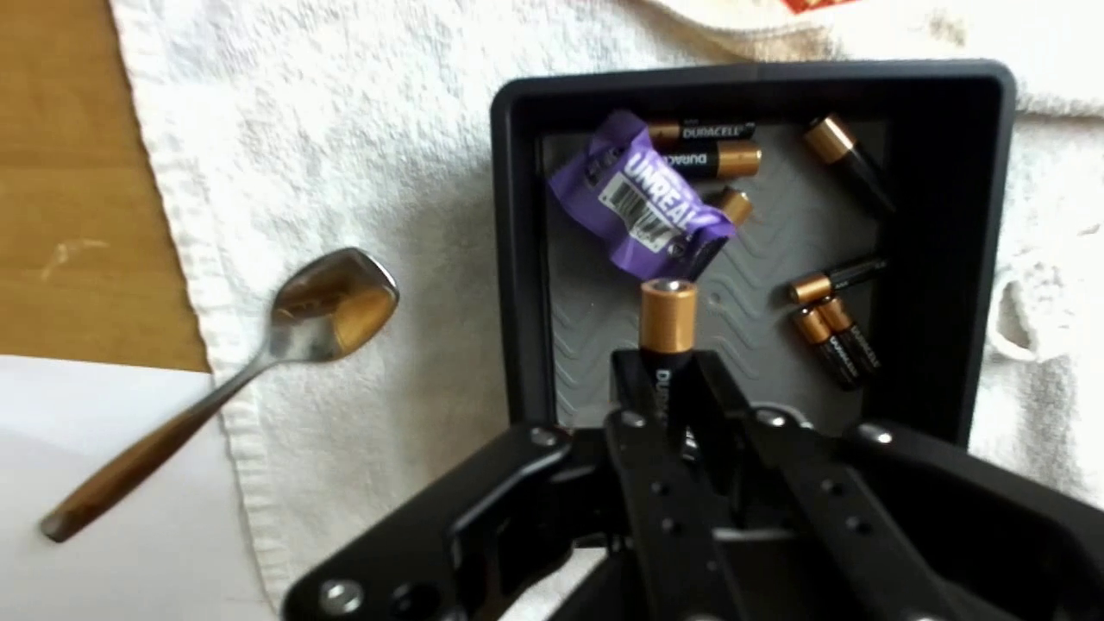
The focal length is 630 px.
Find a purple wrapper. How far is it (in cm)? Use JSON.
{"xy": [626, 197], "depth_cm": 22.6}
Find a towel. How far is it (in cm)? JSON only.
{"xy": [312, 100], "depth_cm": 24.5}
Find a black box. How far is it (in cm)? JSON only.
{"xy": [944, 102], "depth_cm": 22.4}
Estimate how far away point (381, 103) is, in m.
0.244
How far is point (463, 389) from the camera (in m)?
0.278
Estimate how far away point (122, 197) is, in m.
0.255
